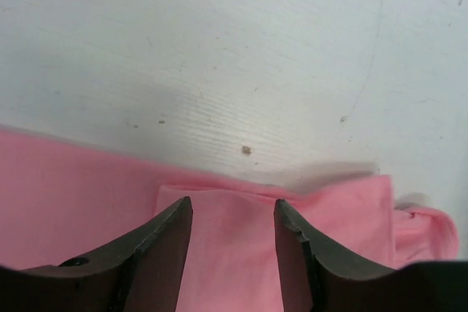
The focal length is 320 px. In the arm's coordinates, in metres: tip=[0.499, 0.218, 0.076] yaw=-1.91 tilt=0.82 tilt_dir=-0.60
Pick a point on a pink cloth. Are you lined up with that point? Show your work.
Pink cloth: pixel (62, 199)
Spot straight below the gripper: (214, 191)
Gap right in the picture ≈ -0.086 m
Gap up in the picture ≈ -0.002 m
Picture right, in the arm's axes = (cos(yaw), sin(yaw)) = (cos(-1.91), sin(-1.91)) = (-0.333, -0.943)
Picture up, in the arm's axes = (-sin(yaw), cos(yaw)) = (0.943, -0.333)
Move = gap right × picture right + gap up × picture up = -0.086 × (-0.333, -0.943) + (-0.002) × (0.943, -0.333) = (0.027, 0.082) m
New position = tip + move = (0.499, 0.218) + (0.027, 0.082) = (0.526, 0.300) m
Distance to move = √(0.027² + 0.082²) = 0.086 m
Lined up (within 0.02 m)? 0.086 ≥ 0.02, so no
